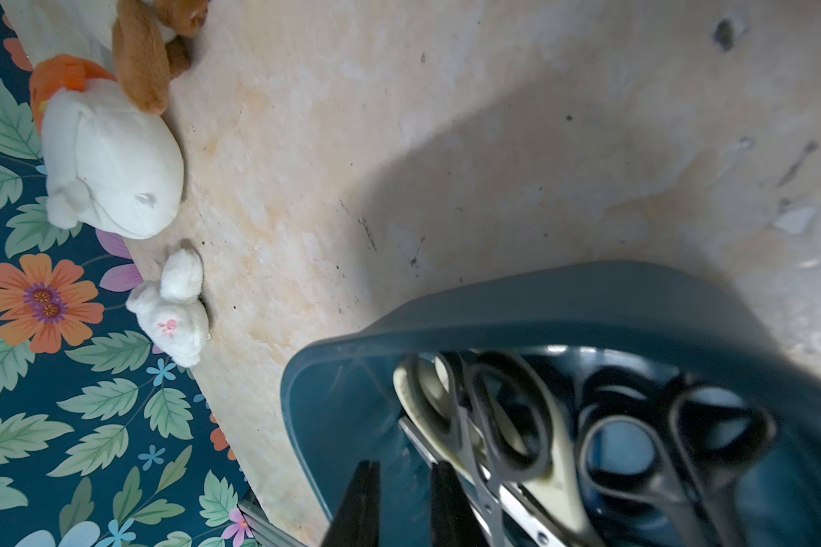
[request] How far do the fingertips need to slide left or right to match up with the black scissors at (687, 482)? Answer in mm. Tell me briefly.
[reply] Estimate: 90 mm to the right.
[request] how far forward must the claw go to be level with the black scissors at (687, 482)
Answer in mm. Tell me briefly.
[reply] Estimated 6 mm.
